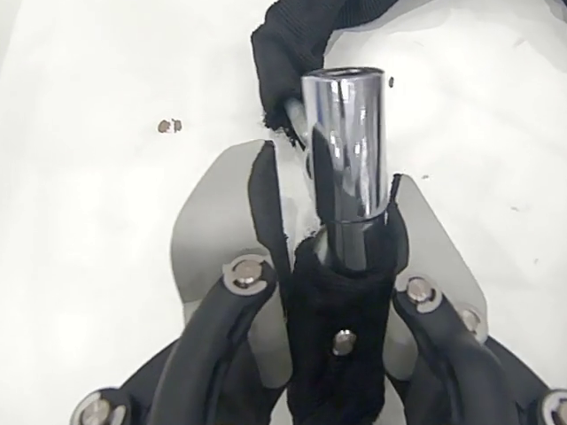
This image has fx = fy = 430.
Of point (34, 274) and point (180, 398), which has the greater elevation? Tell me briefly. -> It's point (180, 398).
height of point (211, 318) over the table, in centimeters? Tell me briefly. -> Its height is 5.3 cm.
